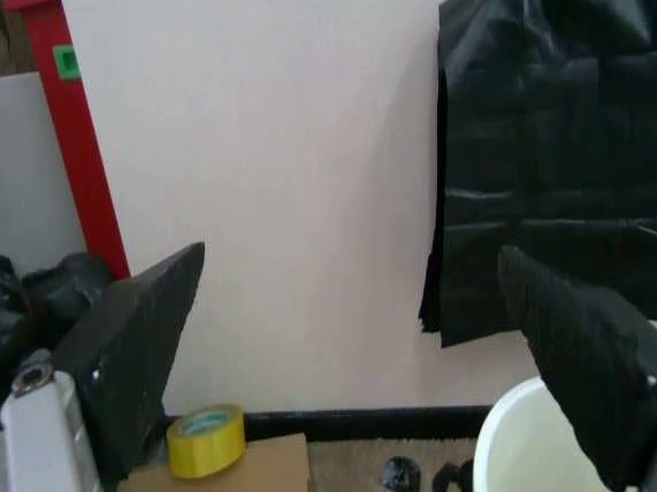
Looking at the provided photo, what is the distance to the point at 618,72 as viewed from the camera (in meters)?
0.39

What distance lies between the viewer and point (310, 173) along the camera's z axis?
1.711 ft

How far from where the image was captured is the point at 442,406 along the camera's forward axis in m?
0.65

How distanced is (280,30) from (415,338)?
39.8 cm

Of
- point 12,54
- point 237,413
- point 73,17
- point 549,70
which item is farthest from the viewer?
point 12,54

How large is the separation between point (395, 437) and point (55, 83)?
2.454ft

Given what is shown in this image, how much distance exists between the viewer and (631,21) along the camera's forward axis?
37.9cm

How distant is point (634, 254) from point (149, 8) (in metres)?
0.63

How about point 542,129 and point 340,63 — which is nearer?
point 542,129

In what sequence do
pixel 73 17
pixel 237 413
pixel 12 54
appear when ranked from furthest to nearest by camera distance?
pixel 12 54, pixel 237 413, pixel 73 17

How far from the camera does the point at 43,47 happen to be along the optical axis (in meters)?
0.61

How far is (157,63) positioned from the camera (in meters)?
0.48

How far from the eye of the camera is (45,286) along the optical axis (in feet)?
2.24

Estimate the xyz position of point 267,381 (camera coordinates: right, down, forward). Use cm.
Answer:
(-10.4, 17.5, 63.6)

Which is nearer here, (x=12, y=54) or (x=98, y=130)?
(x=98, y=130)

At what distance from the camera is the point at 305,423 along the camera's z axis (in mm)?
656

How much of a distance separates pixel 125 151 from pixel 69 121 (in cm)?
21.9

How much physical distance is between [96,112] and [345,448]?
558mm

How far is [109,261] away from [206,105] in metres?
0.39

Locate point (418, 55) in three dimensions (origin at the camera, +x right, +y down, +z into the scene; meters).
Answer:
(0.113, -0.178, 0.471)

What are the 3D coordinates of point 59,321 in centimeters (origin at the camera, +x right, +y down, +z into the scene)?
(-49.0, 10.3, 66.0)

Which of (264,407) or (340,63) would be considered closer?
(340,63)

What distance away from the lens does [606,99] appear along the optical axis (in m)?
0.40
